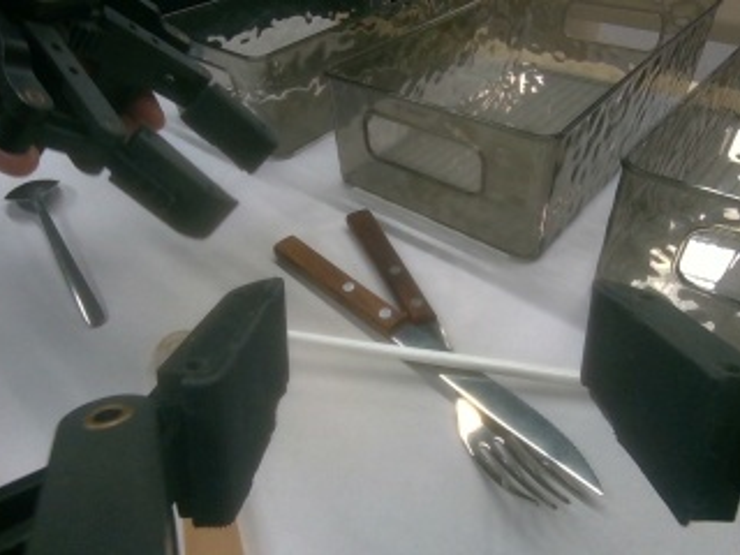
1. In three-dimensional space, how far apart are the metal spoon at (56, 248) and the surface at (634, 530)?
Roughly 340 mm
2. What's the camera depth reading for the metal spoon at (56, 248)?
Roughly 319 mm
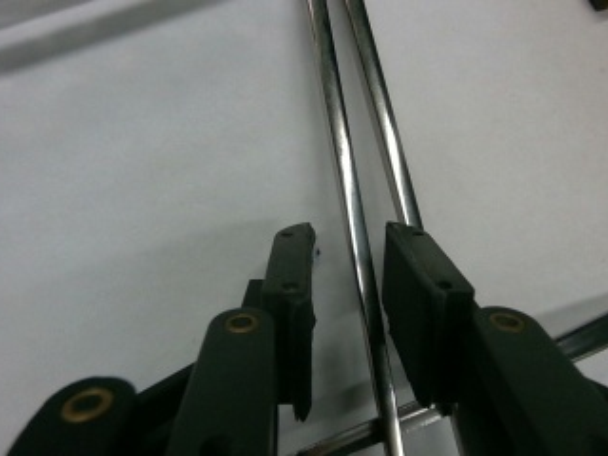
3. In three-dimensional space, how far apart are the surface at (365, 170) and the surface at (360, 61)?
Roughly 35 mm
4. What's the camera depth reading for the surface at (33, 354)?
Roughly 99 mm
